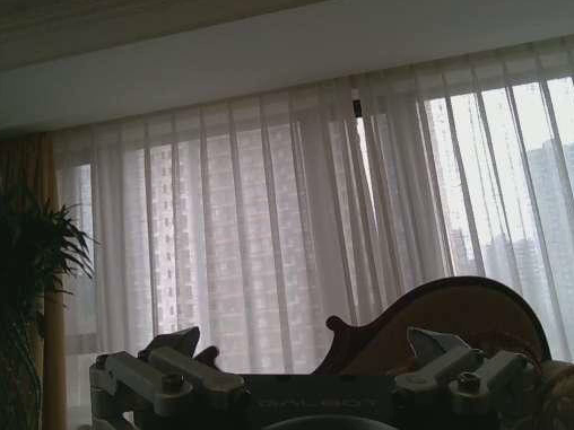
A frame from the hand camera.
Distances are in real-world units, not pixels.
The vector from pixel (200, 133) to pixel (167, 324) has a length of 1.17 metres.
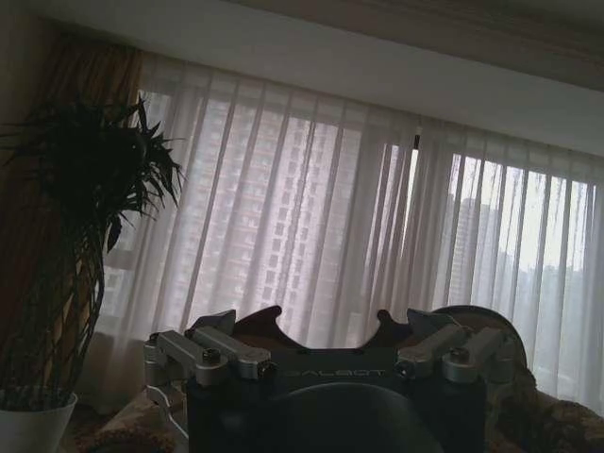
The vector from pixel (590, 117) to pixel (133, 409) has a length of 2.60 metres.
